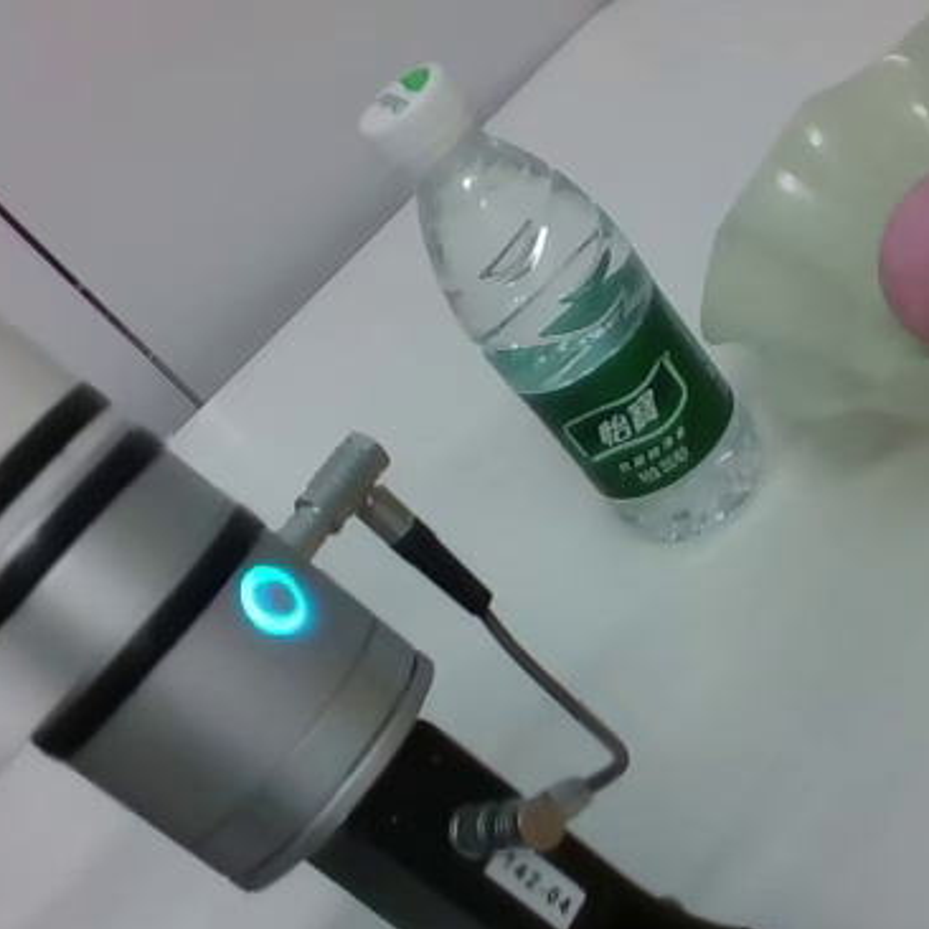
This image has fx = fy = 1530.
<question>Actual length of the bottle, please. Use centimeters. Round it. Number only.</question>
<answer>18</answer>
<question>Does the bottle have a width larger than 3 centimeters? Write 1 for yes and 0 for no.</question>
<answer>1</answer>
<question>Work out how far the pale green fruit plate is from the camera's viewpoint. Use centimeters. Round it. Number only.</question>
<answer>55</answer>
